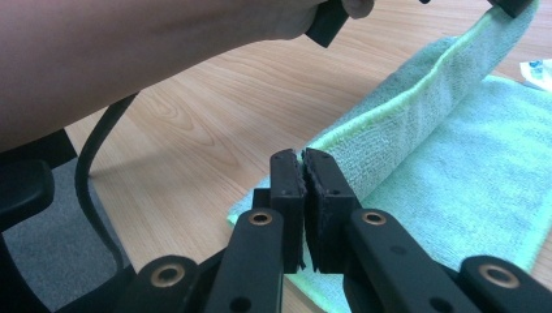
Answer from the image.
From where this photo was taken, how far away is the point at (x=451, y=210)? In inches, please. Tell me briefly.
Answer:
6.5in from the camera.
what is the distance from camera to the point at (x=466, y=111) minus the distance to the point at (x=413, y=148)
In inches, please. Tell me briefly.
Answer:
By about 1.6in.
Distance of the point at (x=134, y=180) from the lens? In inches, please. Tell me briefly.
Answer:
Looks like 9.5in.
